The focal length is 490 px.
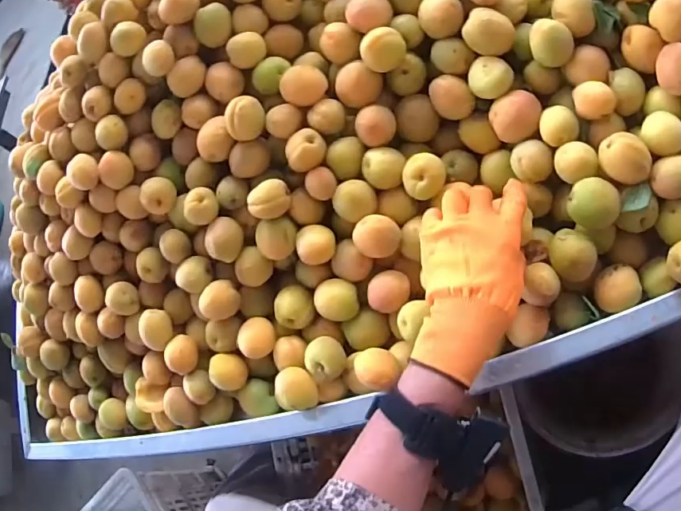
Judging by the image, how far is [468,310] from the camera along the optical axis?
34.4 cm

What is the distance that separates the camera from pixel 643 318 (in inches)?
14.42

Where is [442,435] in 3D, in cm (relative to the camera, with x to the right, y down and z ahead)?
(7.0, 13.5, 34.1)

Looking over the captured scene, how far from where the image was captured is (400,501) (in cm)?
32.8

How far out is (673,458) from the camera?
0.384 meters

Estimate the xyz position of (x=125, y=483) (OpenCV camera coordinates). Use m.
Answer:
(-0.423, 0.427, 0.782)

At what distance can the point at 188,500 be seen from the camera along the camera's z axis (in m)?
0.850

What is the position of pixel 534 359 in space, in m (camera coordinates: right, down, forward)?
(0.169, 0.097, 0.406)

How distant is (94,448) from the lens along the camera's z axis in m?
0.582

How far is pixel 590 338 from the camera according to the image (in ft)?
1.269

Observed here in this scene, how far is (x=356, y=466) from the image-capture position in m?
0.338

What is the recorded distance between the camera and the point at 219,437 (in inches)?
20.07

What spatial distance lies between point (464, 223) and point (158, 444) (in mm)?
445
